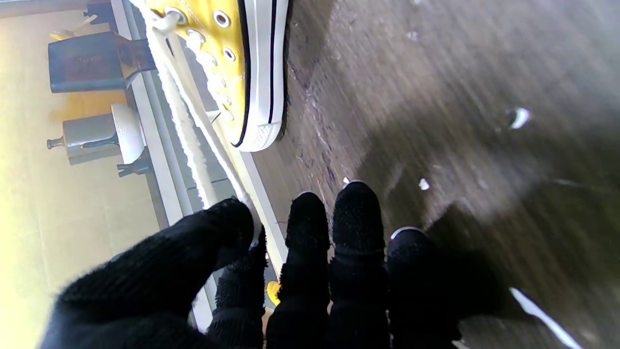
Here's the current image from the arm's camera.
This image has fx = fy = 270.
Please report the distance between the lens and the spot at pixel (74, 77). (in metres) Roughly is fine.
0.52 m

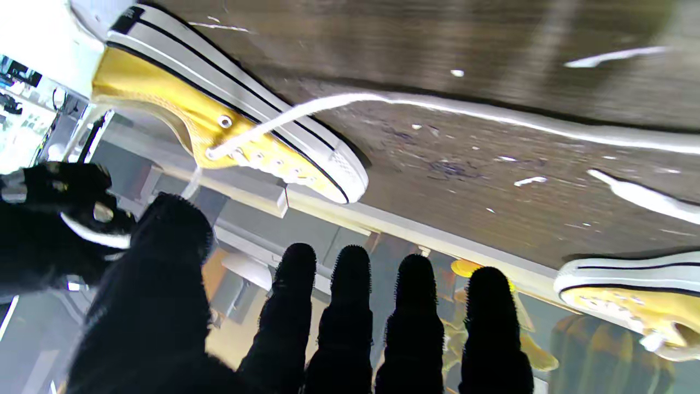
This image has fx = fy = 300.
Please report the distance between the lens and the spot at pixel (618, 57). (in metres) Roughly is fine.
0.09 m

